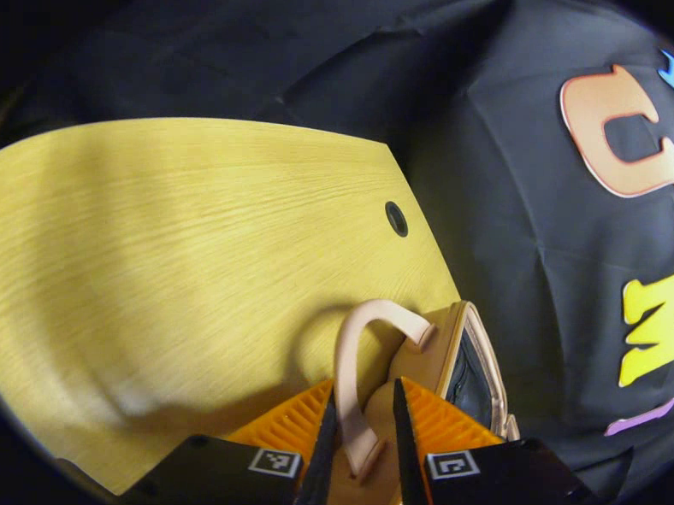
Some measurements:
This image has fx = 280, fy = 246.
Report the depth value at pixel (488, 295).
~42.4 cm.
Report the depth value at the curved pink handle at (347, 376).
~12.1 cm.
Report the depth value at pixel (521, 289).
~38.7 cm.
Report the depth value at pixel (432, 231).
~44.2 cm.
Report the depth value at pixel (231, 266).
~13.2 cm.
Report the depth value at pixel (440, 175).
~39.5 cm.
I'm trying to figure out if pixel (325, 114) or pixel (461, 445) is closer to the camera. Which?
Pixel (461, 445).
